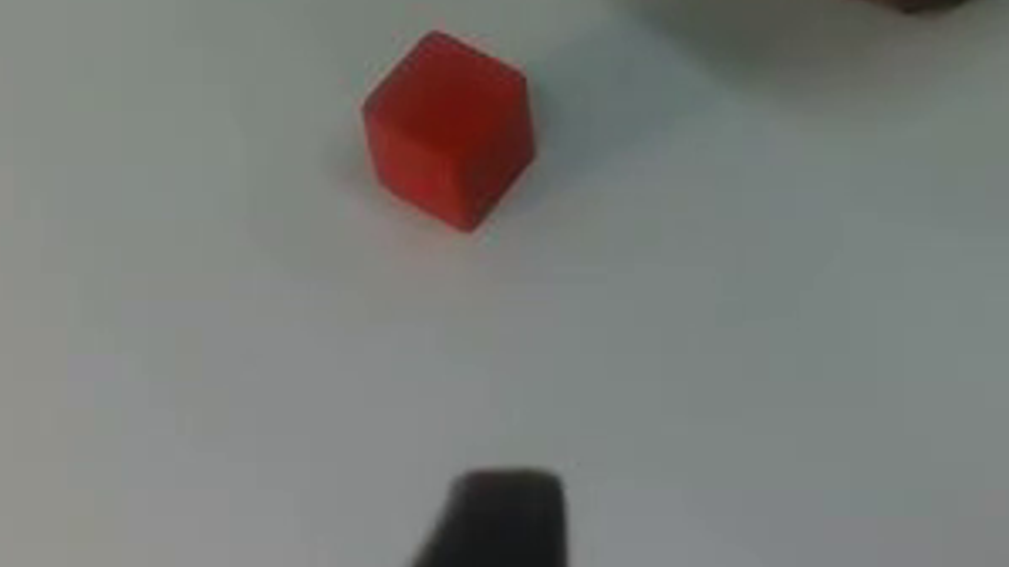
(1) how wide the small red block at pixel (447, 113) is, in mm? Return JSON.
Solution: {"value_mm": 38}
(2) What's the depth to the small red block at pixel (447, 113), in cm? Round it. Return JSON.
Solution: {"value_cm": 47}
